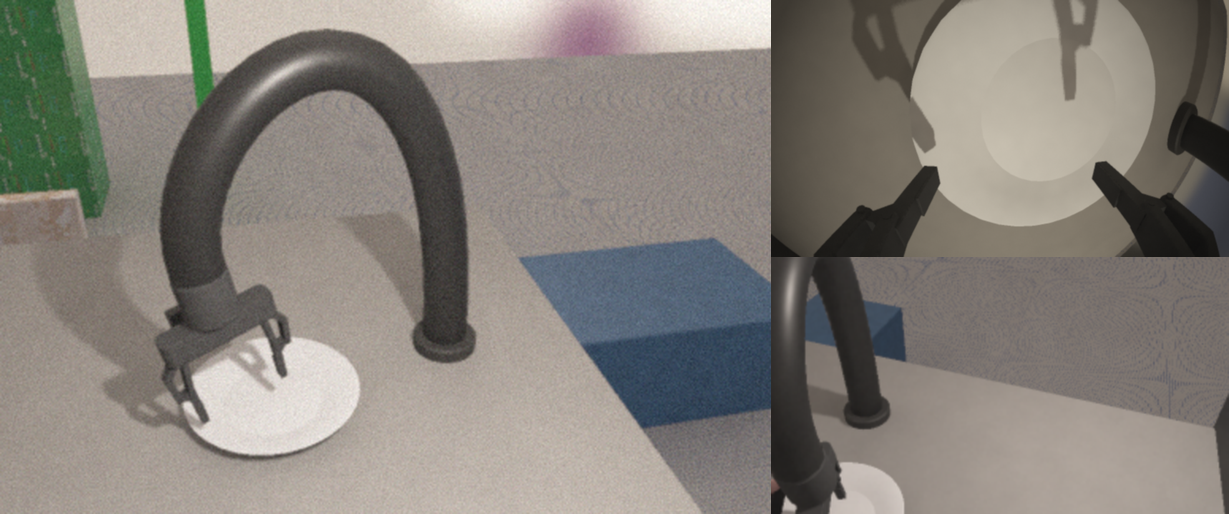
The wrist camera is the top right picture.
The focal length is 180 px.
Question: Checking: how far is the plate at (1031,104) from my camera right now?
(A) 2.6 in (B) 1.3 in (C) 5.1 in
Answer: C

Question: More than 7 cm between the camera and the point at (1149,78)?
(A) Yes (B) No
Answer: A

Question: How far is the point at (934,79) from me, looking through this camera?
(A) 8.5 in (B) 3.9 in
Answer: B

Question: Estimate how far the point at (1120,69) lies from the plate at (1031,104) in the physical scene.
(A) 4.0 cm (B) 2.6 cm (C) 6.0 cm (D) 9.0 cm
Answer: D

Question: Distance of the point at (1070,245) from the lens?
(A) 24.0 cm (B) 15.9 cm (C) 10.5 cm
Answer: A

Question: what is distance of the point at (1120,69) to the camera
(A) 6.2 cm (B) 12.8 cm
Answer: B

